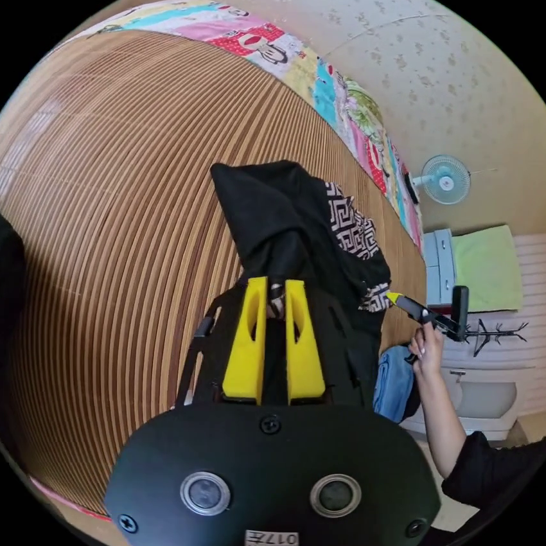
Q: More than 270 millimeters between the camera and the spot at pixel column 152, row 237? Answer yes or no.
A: no
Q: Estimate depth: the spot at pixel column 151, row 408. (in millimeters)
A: I'd say 127 millimeters.
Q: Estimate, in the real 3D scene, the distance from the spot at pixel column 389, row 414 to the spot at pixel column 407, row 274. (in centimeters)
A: Around 58.2 centimeters, point to point.
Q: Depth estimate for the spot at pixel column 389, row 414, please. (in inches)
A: 15.8 inches or so.
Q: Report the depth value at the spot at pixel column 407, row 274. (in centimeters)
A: Somewhere near 67.7 centimeters.
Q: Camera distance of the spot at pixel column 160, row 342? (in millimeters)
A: It's about 149 millimeters away.
